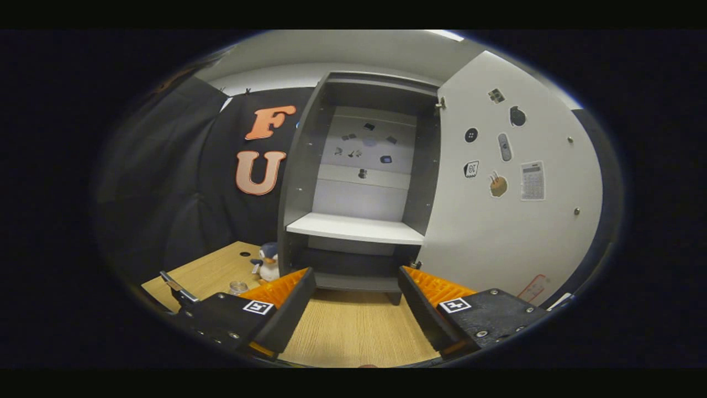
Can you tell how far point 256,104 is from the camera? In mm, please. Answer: 896mm
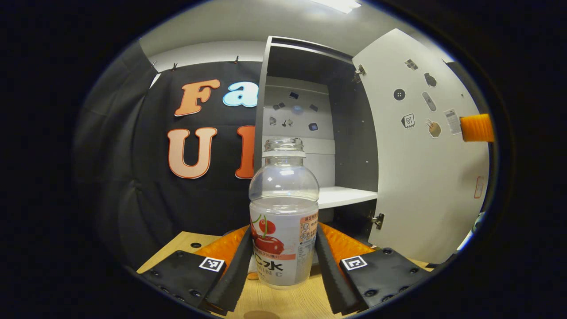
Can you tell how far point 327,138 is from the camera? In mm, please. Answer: 615mm
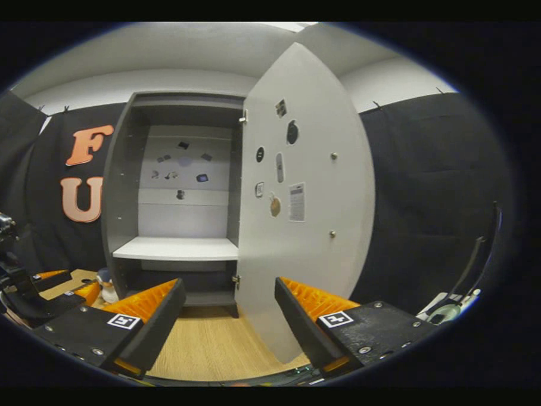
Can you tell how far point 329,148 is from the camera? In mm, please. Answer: 199mm
